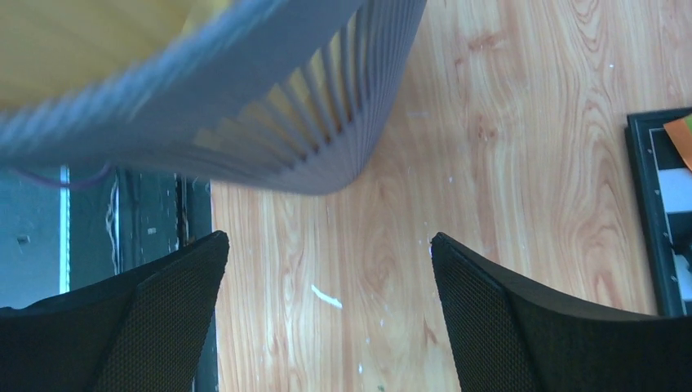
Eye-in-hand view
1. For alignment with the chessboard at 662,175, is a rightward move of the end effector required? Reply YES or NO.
YES.
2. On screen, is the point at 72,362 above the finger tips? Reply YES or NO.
NO.
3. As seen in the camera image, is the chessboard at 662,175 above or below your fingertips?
Above.
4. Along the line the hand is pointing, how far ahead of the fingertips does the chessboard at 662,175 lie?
0.121 m.
